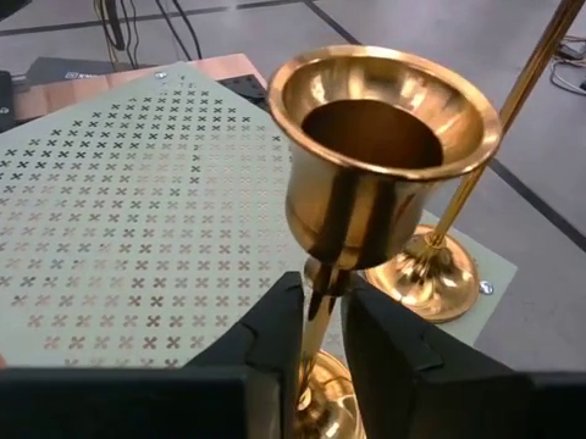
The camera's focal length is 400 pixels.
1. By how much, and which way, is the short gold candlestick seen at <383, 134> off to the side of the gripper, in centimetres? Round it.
right: 1 cm
